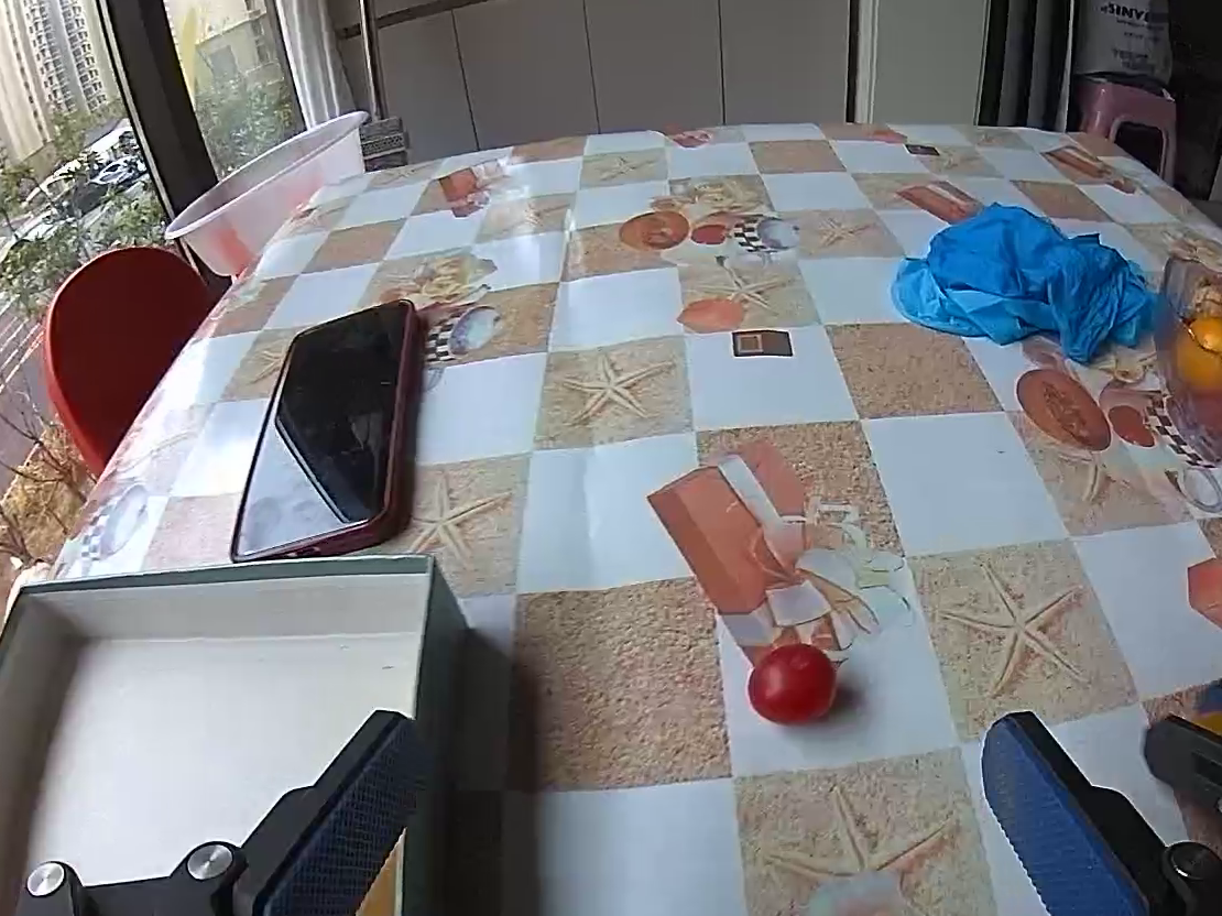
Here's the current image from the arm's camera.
Query: What is the distance between the white tray near [144, 720] and the small round red tomato near [793, 680], measured point to point? Round it.
Result: It comes to 23 centimetres.
Query: Hey, how wide's the small round red tomato? Round it.
Result: It's about 2 centimetres across.
